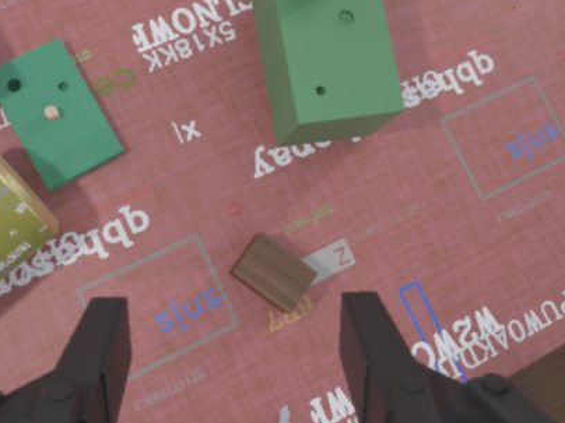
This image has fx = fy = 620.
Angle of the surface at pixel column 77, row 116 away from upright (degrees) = 90
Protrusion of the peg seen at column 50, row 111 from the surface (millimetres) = 8
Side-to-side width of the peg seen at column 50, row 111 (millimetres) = 8
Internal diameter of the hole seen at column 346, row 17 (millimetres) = 10
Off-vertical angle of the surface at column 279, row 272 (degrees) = 90
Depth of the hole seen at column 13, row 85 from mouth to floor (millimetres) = 9
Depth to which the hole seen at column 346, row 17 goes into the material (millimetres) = 3
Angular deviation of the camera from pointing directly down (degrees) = 13
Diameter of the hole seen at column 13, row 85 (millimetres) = 9
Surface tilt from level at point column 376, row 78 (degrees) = 0
